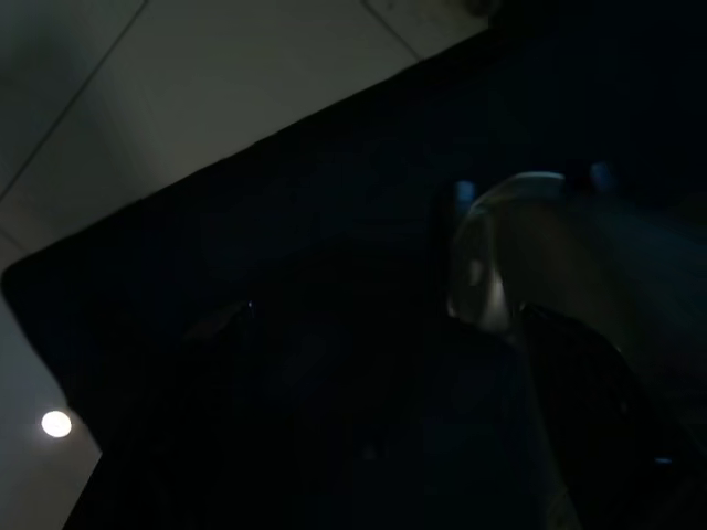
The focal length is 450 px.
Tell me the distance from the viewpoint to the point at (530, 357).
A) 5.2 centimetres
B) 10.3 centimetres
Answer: B)
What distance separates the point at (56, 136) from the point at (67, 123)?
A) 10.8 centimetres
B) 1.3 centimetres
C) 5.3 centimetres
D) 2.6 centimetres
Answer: D)
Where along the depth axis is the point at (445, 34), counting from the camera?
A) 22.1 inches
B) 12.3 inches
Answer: A)
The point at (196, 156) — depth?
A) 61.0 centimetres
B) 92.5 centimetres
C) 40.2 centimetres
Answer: A)
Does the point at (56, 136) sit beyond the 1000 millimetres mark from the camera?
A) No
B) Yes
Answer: A)
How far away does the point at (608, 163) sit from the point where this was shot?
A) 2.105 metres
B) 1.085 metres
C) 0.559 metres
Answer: C)
